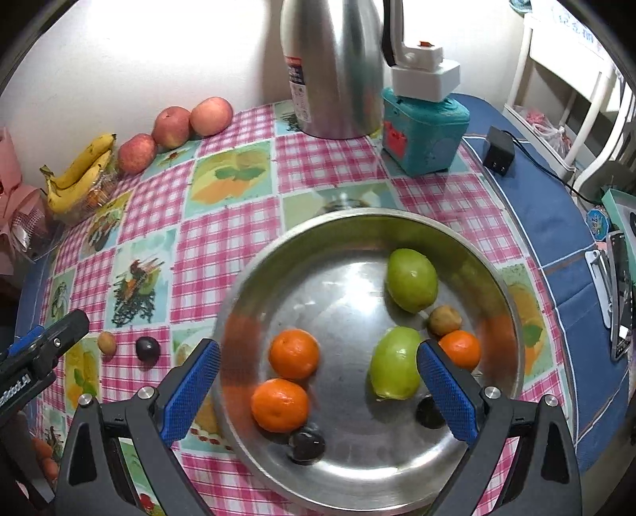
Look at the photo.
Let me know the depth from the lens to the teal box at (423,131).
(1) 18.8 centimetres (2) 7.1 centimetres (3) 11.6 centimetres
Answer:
1
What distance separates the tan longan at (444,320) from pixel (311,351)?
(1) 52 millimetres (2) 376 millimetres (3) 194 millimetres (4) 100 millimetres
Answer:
4
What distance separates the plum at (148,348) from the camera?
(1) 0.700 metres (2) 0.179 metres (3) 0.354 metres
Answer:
2
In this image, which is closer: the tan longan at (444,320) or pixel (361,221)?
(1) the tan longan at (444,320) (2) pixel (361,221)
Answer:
1
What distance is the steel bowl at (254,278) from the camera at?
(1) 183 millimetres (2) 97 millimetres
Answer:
1
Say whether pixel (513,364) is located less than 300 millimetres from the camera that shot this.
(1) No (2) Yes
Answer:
2
